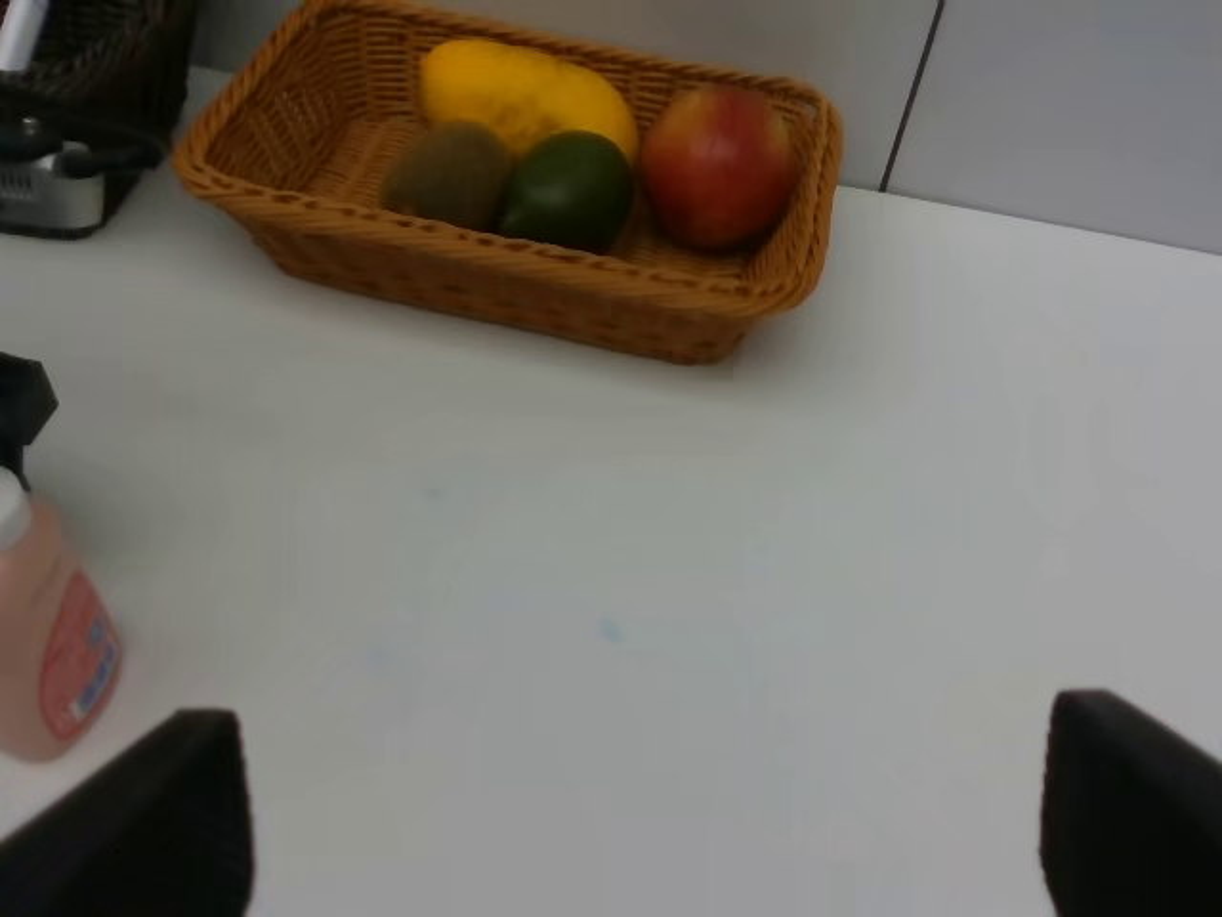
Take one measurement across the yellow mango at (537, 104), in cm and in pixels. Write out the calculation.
Actual size ≈ 11.7 cm
Edges: (420, 81), (634, 124)
Size in pixels = √((634 − 420)² + (124 − 81)²) = 218 px
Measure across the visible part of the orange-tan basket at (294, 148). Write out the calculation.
Actual size ≈ 30.1 cm
Edges: (205, 113), (828, 240)
Size in pixels = √((828 − 205)² + (240 − 113)²) = 636 px
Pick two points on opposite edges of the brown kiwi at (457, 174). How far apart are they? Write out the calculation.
Actual size ≈ 5.2 cm
Edges: (400, 157), (503, 188)
Size in pixels = √((503 − 400)² + (188 − 157)²) = 108 px
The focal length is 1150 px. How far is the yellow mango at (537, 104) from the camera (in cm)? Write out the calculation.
Distance = focal length × actual size ÷ size in pixels = 1150 × 11.7 ÷ 218 = 61.7 cm
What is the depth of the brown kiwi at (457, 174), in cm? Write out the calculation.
Distance = focal length × actual size ÷ size in pixels = 1150 × 5.2 ÷ 108 = 55.4 cm
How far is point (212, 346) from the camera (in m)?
0.539
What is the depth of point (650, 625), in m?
0.456
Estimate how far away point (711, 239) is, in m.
0.590
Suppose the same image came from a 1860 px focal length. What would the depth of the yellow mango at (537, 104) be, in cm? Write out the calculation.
Distance = focal length × actual size ÷ size in pixels = 1860 × 11.7 ÷ 218 = 99.8 cm
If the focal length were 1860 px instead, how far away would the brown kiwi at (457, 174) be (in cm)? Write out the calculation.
Distance = focal length × actual size ÷ size in pixels = 1860 × 5.2 ÷ 108 = 89.6 cm
